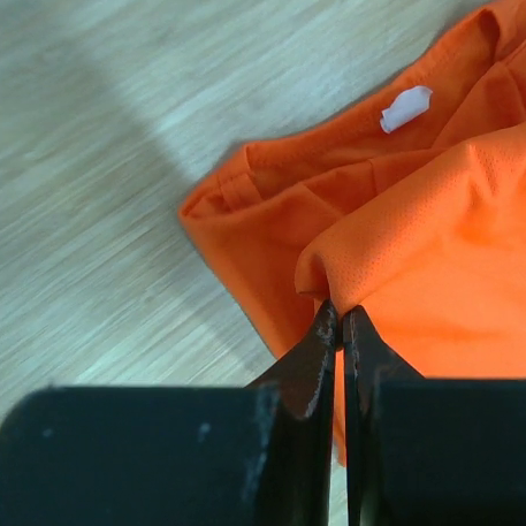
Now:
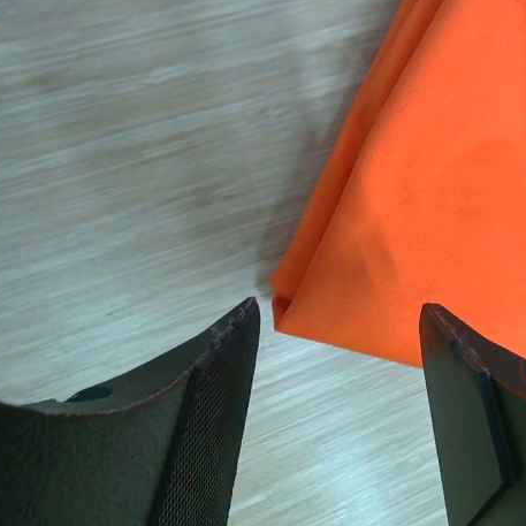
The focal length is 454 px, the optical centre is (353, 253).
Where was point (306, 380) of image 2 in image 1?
[208, 317]
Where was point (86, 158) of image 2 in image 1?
out of view
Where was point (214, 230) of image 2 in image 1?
[43, 197]
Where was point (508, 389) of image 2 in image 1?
on the gripper
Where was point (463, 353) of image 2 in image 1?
on the gripper
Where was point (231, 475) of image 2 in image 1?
on the gripper
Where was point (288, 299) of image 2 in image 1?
moved
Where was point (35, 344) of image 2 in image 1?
out of view
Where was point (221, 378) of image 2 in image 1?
on the gripper
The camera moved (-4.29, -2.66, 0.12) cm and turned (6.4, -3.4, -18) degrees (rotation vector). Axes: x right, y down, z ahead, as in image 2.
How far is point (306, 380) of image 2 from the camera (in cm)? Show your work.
Same point in image 1: (208, 317)
Lens distortion: small
Corrected for the turn = (208, 317) rotated by (-6.4, 3.4, 18) degrees = (214, 323)
Parallax in x = 214 - 306 = -92 px
Pixels from centre = 214 - 353 = -139 px
Depth = (focal length * move right - pixels from centre * move ahead) / parallax = (454 * (-4.29) - (-139) * 0.12) / (-92) = (-1947.66 - (-16.68)) / (-92) = -1930.98 / (-92) = 21.0 cm
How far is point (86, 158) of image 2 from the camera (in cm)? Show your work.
Same point in image 1: out of view, so can't triangulate
Estimated depth ≈ 15.4 cm
